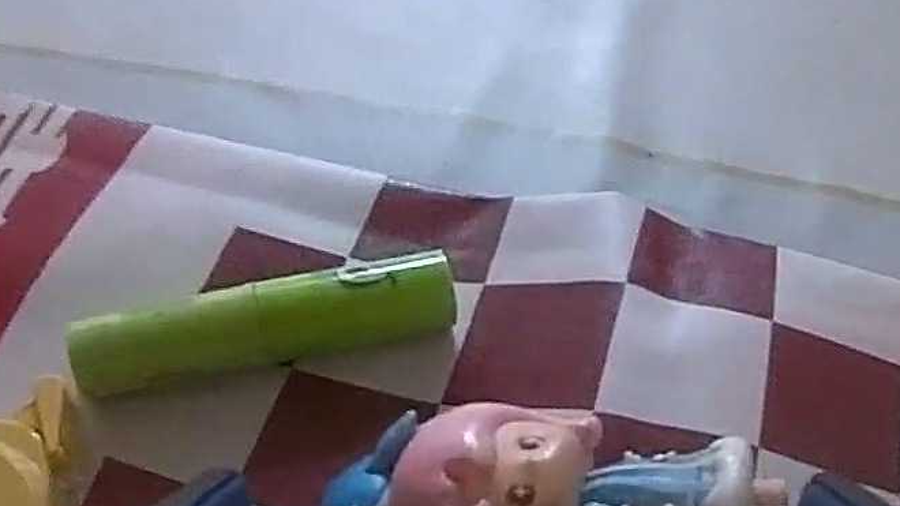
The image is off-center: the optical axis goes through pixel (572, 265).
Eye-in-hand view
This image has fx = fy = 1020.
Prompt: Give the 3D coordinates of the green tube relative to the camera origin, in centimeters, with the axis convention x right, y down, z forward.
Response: (-5.3, 1.7, 19.9)

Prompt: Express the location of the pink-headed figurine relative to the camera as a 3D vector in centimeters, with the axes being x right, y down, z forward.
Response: (0.1, 3.8, 15.0)

